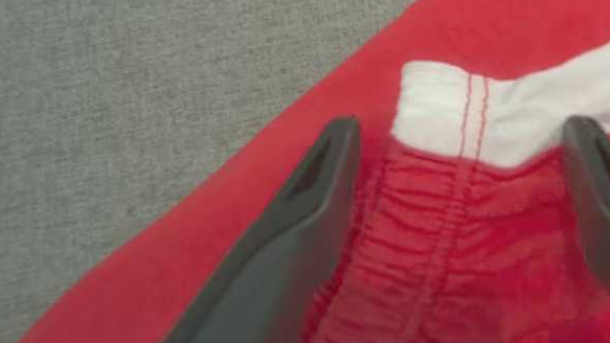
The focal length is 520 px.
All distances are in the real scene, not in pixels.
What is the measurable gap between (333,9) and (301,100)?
0.105ft

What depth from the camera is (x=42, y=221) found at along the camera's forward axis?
15.2 cm

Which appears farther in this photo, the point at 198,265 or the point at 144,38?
the point at 144,38

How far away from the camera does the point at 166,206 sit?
0.477ft

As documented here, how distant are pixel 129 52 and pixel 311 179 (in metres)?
0.091

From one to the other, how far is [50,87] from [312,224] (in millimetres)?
110

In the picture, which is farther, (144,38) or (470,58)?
(144,38)

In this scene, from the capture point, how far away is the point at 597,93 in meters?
0.103

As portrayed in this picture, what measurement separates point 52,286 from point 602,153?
0.133 meters

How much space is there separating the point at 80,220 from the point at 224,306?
88 mm

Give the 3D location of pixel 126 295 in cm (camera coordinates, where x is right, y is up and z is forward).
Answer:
(-3.8, -2.7, 13.0)

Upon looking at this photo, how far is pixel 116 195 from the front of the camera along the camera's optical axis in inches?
5.87

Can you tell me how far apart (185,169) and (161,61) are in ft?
0.110

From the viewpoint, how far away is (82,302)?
134 mm

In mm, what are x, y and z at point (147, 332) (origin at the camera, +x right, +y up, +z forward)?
(-32, -33, 125)

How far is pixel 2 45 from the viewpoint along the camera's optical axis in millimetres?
169

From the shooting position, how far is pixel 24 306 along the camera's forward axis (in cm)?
14.8

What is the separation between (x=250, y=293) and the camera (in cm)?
7.6

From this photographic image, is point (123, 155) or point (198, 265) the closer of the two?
point (198, 265)

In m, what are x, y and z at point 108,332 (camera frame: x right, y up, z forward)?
(-0.041, -0.034, 0.129)

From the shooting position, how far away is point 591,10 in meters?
0.120
